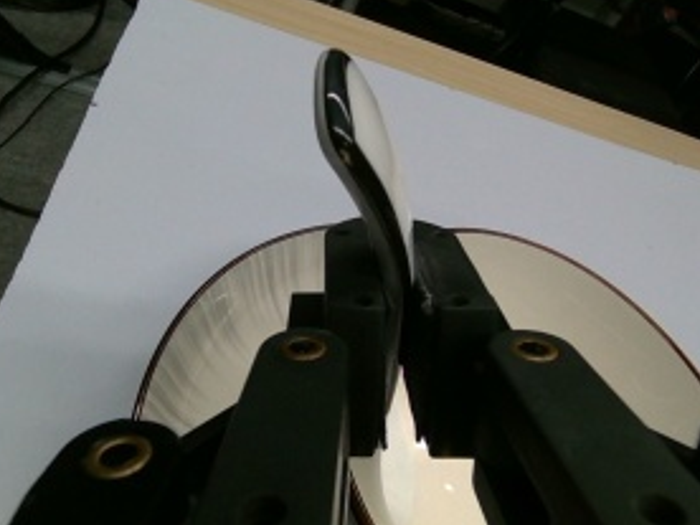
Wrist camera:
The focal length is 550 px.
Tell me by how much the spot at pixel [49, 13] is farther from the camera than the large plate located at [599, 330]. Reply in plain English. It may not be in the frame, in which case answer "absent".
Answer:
I'd say 104.2 cm.
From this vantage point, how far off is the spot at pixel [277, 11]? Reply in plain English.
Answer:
About 38.1 cm.
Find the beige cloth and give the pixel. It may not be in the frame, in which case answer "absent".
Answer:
absent
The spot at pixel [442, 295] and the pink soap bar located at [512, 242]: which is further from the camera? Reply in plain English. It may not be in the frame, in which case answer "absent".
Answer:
absent
